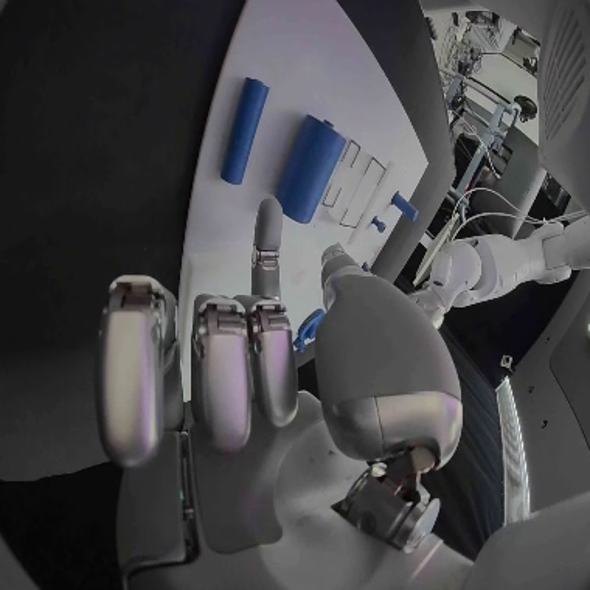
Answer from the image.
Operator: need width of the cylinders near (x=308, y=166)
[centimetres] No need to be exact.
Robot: 3 cm.
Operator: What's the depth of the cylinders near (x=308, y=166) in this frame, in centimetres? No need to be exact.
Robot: 14 cm.
